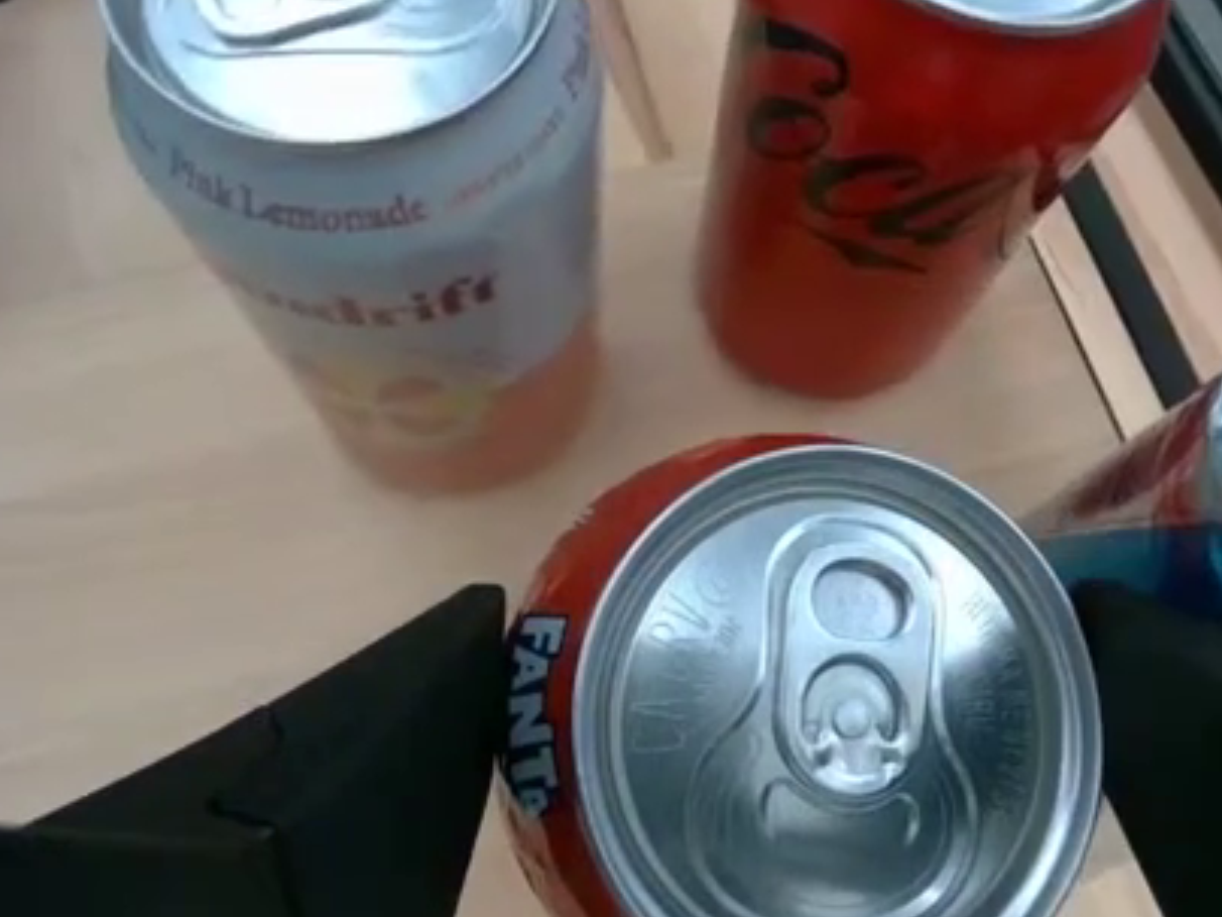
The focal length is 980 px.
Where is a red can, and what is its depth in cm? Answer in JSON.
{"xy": [914, 113], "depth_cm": 13.8}
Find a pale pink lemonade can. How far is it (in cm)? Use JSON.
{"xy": [340, 155], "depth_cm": 11.4}
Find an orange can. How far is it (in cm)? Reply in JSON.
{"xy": [800, 718], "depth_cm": 9.1}
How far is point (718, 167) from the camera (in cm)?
19.3
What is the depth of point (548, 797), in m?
0.090
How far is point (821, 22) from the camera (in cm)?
13.6
